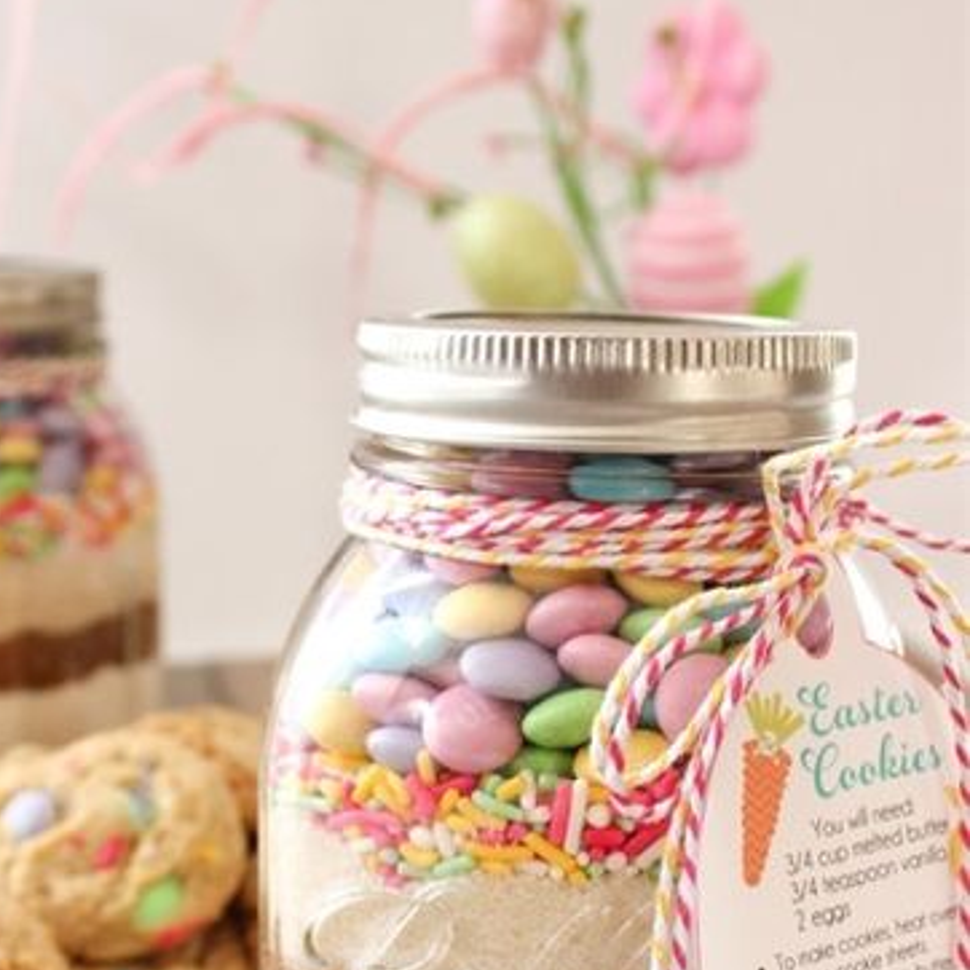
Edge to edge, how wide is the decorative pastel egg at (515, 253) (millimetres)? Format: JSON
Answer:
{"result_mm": 27}
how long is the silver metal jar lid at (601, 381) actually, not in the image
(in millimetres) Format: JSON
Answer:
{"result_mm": 72}
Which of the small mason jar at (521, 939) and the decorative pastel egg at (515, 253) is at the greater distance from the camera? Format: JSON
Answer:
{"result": "decorative pastel egg"}
